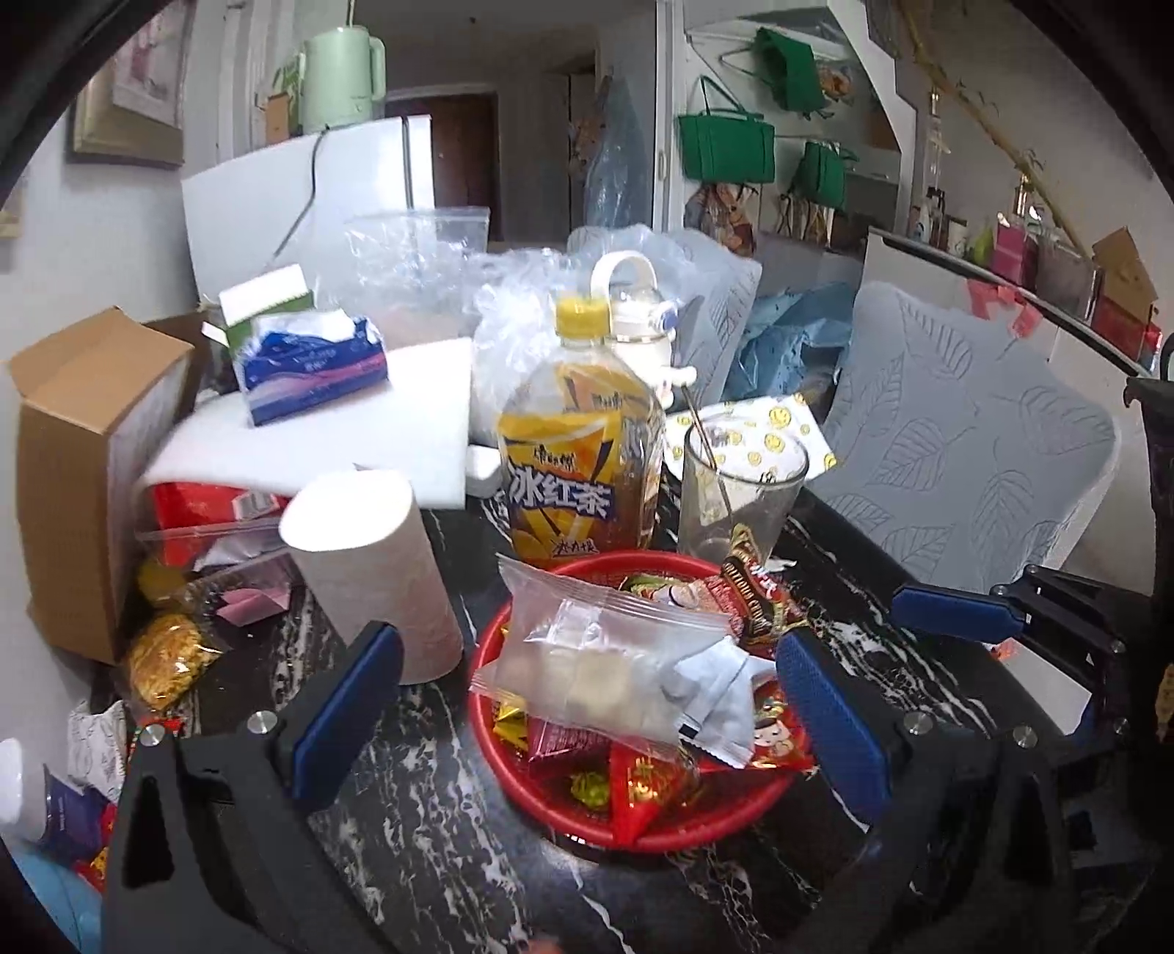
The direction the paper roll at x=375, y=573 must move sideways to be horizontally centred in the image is right.
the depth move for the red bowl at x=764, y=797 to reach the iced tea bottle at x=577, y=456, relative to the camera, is farther
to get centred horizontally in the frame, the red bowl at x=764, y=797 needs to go left.
